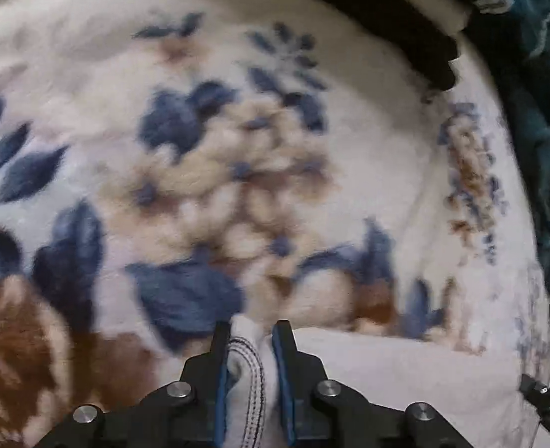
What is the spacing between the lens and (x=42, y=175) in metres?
0.090

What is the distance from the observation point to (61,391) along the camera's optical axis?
7.8 centimetres

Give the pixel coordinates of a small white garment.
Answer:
[388, 390]

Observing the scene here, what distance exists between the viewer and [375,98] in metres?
0.201

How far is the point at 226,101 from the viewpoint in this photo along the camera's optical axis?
0.450 feet

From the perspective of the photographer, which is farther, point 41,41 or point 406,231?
point 406,231

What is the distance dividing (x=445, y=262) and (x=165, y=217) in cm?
20.2

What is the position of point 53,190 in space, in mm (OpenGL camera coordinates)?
(-81, 14, -91)

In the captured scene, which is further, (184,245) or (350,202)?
(350,202)

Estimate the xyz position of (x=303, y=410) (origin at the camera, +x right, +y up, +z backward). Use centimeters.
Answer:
(0.9, -4.9, -7.1)

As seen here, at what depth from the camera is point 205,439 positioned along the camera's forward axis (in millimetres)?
59

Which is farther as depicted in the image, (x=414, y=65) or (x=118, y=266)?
(x=414, y=65)

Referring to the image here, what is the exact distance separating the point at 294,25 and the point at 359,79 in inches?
2.29

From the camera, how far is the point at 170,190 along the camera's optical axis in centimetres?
11.6

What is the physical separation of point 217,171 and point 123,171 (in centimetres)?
3.9

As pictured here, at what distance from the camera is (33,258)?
0.273ft

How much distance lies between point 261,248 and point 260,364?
50 millimetres

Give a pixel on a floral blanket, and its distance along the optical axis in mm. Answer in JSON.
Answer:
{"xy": [147, 133], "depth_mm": 115}

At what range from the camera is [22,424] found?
6.5 centimetres
